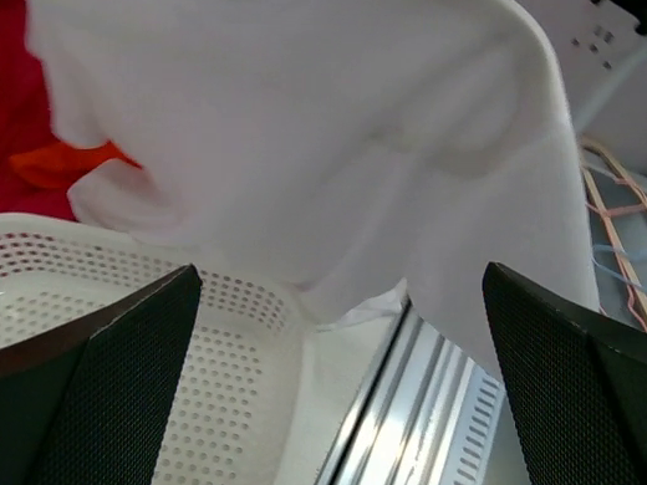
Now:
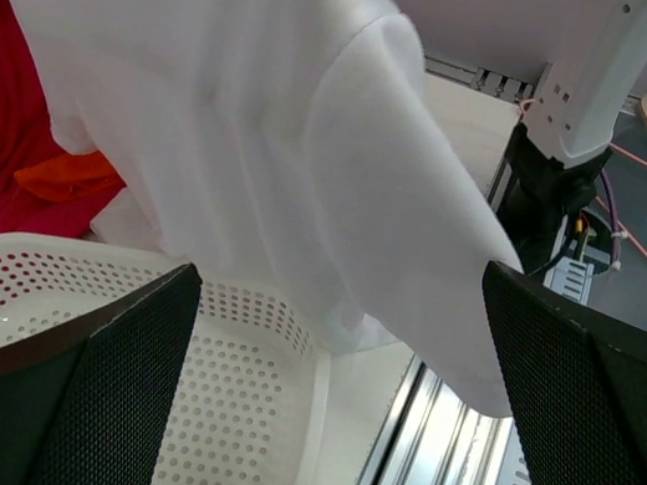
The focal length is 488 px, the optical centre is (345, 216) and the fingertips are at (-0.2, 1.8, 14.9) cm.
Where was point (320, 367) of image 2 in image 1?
[305, 357]
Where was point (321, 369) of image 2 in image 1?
[306, 360]
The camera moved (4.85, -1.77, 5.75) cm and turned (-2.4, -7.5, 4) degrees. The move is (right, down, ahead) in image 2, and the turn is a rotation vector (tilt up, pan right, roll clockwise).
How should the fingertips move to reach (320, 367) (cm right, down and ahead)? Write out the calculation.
Match in image 1: (305, 357)
Lens distortion: small
Corrected for the turn = (305, 357) rotated by (2.4, 7.5, -4) degrees = (378, 335)
Parallax in x = 378 - 320 = 58 px
Pixels from centre = 378 - 345 = 33 px
Depth = (focal length · move right - pixels from centre · move ahead) / parallax = (488 · 4.85 - 33 · 5.75) / 58 = (2366.8 - 189.75) / 58 = 2177.05 / 58 = 37.5 cm
Right of the camera = (x - centre x) · depth / focal length = (320 - 345) · 37.5 / 488 = -1.9 cm
Down from the camera = (y - centre y) · depth / focal length = (367 - 216) · 37.5 / 488 = 11.6 cm
Offset = (right, down, depth) - fingertips = (-1.9, 11.6, 37.5) - (-0.2, 1.8, 14.9) = (-1.7, 9.8, 22.6) cm
If I closed now, would that point be between the fingertips? no
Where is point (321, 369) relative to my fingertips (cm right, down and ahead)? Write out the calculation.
Match in image 1: (306, 360)
Lens distortion: small
Corrected for the turn = (306, 360) rotated by (2.4, 7.5, -4) degrees = (379, 338)
Parallax in x = 379 - 321 = 58 px
Pixels from centre = 379 - 345 = 34 px
Depth = (focal length · move right - pixels from centre · move ahead) / parallax = (488 · 4.85 - 34 · 5.75) / 58 = (2366.8 - 195.5) / 58 = 2171.3 / 58 = 37.4 cm
Right of the camera = (x - centre x) · depth / focal length = (321 - 345) · 37.4 / 488 = -1.8 cm
Down from the camera = (y - centre y) · depth / focal length = (369 - 216) · 37.4 / 488 = 11.7 cm
Offset = (right, down, depth) - fingertips = (-1.8, 11.7, 37.4) - (-0.2, 1.8, 14.9) = (-1.6, 9.9, 22.5) cm
If I closed now, would that point be between the fingertips? no
